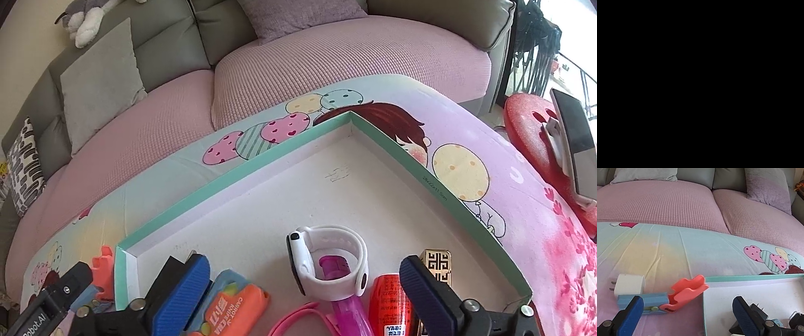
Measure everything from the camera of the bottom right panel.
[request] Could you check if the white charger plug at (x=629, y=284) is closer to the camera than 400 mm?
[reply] Yes.
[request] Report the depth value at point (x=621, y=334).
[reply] 5.4 cm.
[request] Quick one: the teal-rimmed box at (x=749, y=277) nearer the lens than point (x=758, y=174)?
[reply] Yes.
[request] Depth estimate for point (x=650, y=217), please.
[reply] 33.6 cm.
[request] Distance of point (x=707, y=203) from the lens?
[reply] 49.3 cm.
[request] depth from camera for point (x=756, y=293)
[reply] 21.2 cm.
